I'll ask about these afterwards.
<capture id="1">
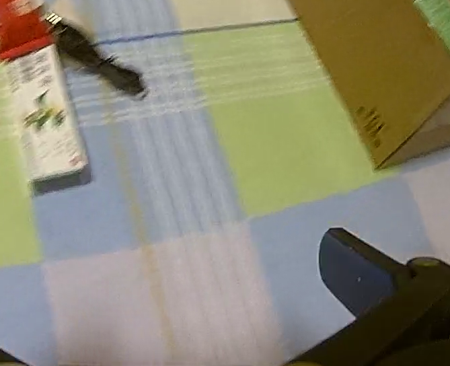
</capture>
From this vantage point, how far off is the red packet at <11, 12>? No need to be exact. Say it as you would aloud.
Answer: thirteen inches
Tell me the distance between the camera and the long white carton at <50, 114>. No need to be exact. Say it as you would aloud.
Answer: thirteen inches
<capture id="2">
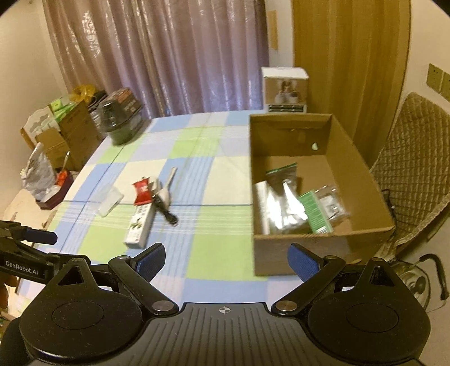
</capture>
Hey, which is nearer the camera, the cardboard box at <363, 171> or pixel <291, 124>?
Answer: the cardboard box at <363, 171>
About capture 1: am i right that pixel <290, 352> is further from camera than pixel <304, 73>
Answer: no
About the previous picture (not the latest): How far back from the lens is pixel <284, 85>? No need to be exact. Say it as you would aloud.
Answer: seventeen inches
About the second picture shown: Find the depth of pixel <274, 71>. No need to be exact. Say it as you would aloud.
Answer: twenty-one inches
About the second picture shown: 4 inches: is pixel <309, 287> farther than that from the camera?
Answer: no
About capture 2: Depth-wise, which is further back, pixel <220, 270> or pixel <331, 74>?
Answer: pixel <331, 74>
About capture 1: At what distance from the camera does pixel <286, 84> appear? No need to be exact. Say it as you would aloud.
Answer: seventeen inches
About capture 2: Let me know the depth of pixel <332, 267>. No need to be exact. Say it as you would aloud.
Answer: three inches
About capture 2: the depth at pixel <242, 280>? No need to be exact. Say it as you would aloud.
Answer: fourteen inches
